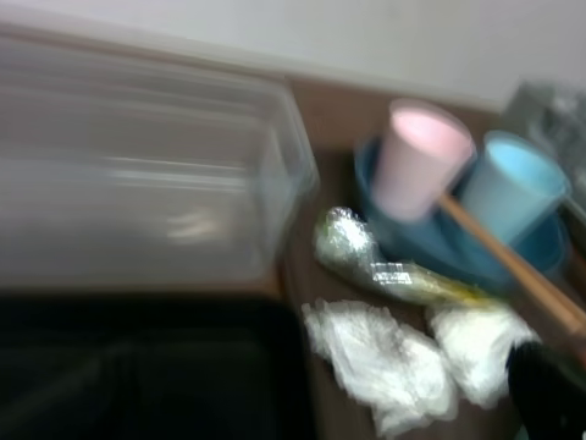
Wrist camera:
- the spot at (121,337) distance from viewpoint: 23.6 centimetres
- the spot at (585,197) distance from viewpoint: 40.3 centimetres
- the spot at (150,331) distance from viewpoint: 23.7 centimetres
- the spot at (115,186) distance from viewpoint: 32.7 centimetres
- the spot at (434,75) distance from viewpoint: 62.1 centimetres
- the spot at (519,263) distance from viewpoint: 27.6 centimetres
